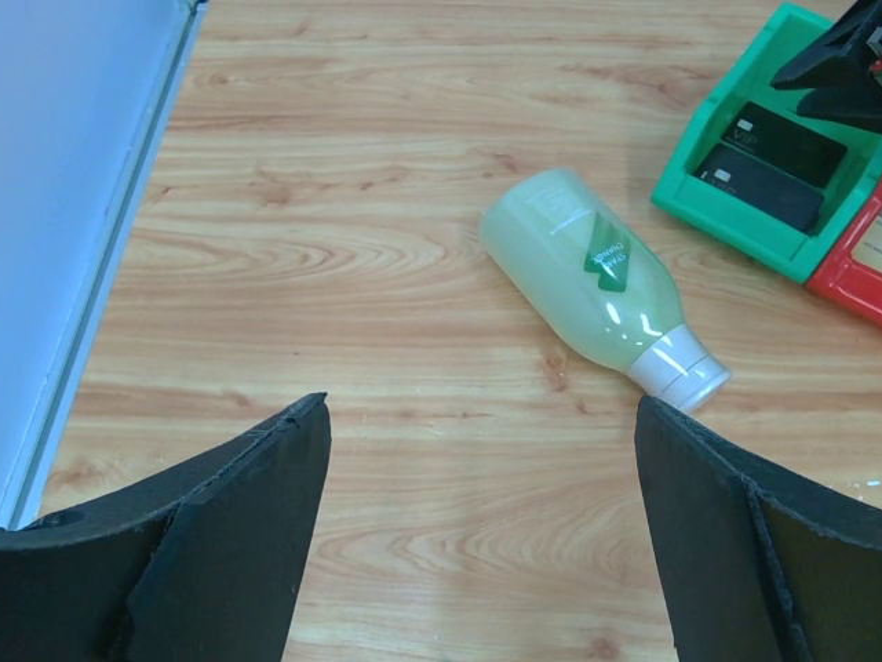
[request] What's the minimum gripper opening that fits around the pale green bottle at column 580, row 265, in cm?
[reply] 7.8cm.
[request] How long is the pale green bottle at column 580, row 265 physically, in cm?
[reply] 17.8cm.
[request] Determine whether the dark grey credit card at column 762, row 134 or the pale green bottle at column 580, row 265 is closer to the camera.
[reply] The pale green bottle.
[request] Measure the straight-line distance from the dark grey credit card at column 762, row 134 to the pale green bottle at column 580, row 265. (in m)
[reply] 0.237m.
